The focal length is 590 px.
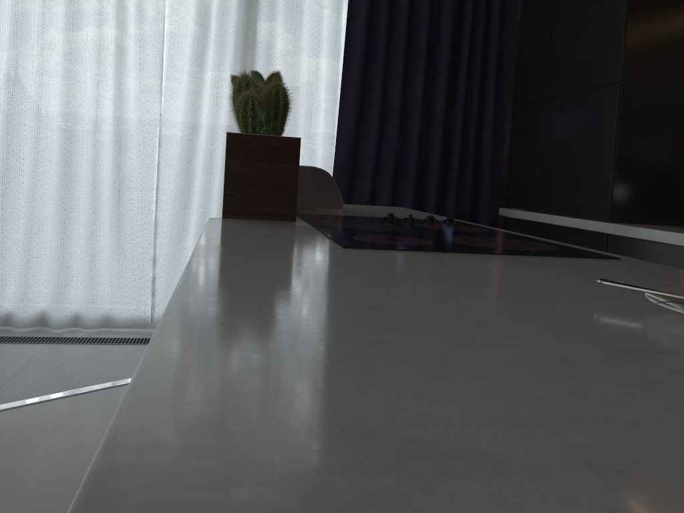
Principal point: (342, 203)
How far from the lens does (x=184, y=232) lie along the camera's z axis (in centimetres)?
307

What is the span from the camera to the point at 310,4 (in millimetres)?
3191

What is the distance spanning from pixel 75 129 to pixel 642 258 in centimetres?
263

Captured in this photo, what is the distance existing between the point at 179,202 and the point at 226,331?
2.76 m

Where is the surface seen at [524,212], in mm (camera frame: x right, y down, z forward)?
(931, 42, 3007)

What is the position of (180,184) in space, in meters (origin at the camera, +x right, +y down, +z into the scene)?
(-0.85, -0.10, 3.08)

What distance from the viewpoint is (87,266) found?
119 inches

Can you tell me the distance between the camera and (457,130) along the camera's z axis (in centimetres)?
325

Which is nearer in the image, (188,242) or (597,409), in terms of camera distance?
(597,409)

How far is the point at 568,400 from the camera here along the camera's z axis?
12.9 inches

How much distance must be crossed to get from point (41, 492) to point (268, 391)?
237mm

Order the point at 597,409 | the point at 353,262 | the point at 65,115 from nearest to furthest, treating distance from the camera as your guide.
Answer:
the point at 597,409 → the point at 353,262 → the point at 65,115

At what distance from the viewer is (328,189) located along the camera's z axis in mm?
2011

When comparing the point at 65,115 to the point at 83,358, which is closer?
the point at 83,358

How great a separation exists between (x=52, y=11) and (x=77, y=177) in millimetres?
834

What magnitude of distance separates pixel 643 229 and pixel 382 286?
183 centimetres

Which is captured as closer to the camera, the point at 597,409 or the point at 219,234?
the point at 597,409

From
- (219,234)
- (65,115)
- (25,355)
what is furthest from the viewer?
(65,115)

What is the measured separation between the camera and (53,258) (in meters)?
3.00

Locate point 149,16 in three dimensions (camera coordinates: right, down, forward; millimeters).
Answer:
(-988, -961, 3025)

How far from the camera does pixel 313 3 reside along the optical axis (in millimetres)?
3175

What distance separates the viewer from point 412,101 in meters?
3.24

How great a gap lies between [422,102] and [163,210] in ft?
4.90
